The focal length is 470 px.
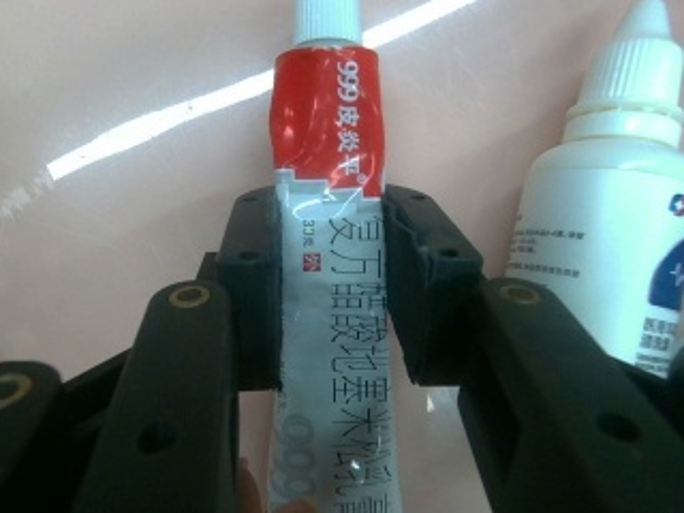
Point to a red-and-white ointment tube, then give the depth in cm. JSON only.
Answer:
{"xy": [330, 129], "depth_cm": 8.5}

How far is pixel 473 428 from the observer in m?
0.082

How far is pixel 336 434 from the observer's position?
93 millimetres

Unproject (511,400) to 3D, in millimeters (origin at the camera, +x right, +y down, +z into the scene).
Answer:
(23, 20, 65)

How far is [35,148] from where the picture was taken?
0.106m

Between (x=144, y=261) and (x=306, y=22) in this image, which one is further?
(x=144, y=261)

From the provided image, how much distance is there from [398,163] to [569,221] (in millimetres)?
40

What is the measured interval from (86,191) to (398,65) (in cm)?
8.0

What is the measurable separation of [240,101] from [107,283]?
0.176 ft

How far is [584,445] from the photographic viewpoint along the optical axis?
0.168 feet

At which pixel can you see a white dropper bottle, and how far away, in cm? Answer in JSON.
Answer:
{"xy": [616, 234], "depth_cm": 8.6}

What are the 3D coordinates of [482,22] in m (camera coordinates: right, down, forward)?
(0.033, -0.056, 0.113)

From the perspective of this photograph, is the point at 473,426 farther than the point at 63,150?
No

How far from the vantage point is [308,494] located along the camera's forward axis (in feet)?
0.311

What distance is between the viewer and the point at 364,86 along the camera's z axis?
86 millimetres

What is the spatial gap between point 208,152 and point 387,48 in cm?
4.9

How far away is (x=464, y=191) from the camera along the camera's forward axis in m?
0.113

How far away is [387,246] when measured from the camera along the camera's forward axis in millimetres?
94

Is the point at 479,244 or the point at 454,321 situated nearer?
the point at 454,321
